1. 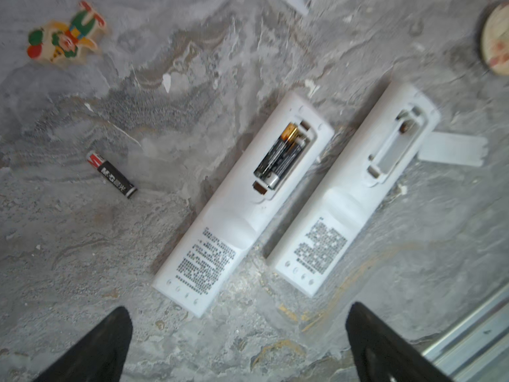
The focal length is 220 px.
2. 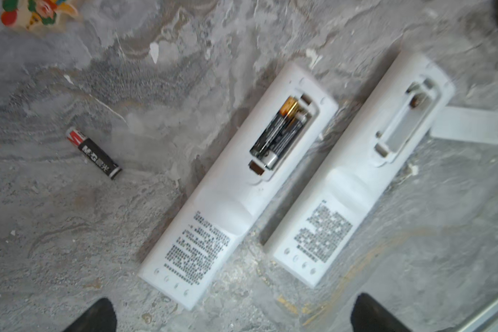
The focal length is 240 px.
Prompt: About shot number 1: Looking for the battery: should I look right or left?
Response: left

